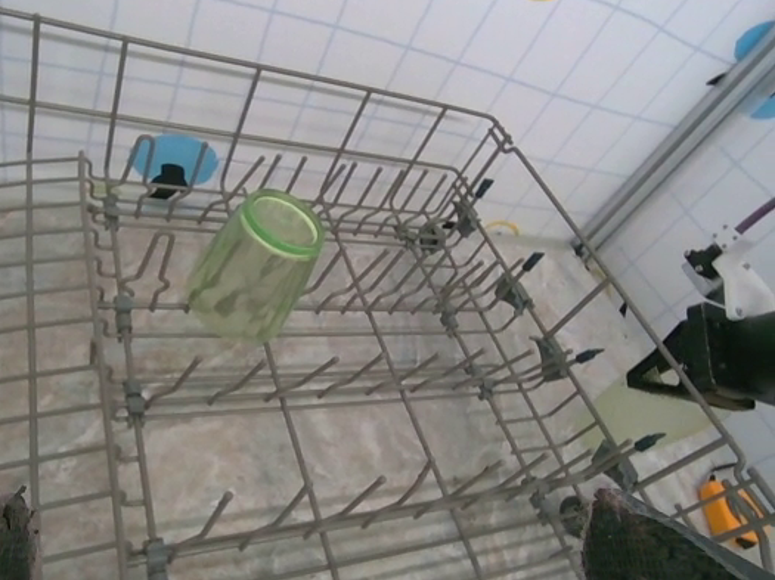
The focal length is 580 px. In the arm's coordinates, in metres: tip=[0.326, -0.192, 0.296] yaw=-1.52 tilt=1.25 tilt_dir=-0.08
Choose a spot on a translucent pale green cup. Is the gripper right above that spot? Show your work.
Translucent pale green cup: at (250, 278)
Going straight down, the gripper lands: below the image
Gap right in the image ≈ 0.028 m
Gap up in the image ≈ 0.253 m
Image right, in the arm's axes = (cos(yaw), sin(yaw)) = (cos(-1.52), sin(-1.52)) = (0.051, -0.999)
Image up, in the arm's axes = (-sin(yaw), cos(yaw)) = (0.999, 0.051)
Move = gap right × image right + gap up × image up = 0.028 × (0.051, -0.999) + 0.253 × (0.999, 0.051) = (0.254, -0.015) m
Goal = tip + move = (0.326, -0.192) + (0.254, -0.015) = (0.580, -0.207) m
Length of the move = √(0.254² + (-0.015)²) = 0.254 m
Lined up (within 0.02 m)? 0.254 ≥ 0.02, so no
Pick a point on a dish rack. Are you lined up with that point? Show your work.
Dish rack: at (322, 501)
Going straight down, the gripper lands: below the image
Gap right in the image ≈ 0.123 m
Gap up in the image ≈ 0.156 m
Image right, in the arm's axes = (cos(yaw), sin(yaw)) = (cos(-1.52), sin(-1.52)) = (0.051, -0.999)
Image up, in the arm's axes = (-sin(yaw), cos(yaw)) = (0.999, 0.051)
Move = gap right × image right + gap up × image up = 0.123 × (0.051, -0.999) + 0.156 × (0.999, 0.051) = (0.162, -0.115) m
Goal = tip + move = (0.326, -0.192) + (0.162, -0.115) = (0.488, -0.307) m
Length of the move = √(0.162² + (-0.115)²) = 0.199 m
Lined up (within 0.02 m)? 0.199 ≥ 0.02, so no
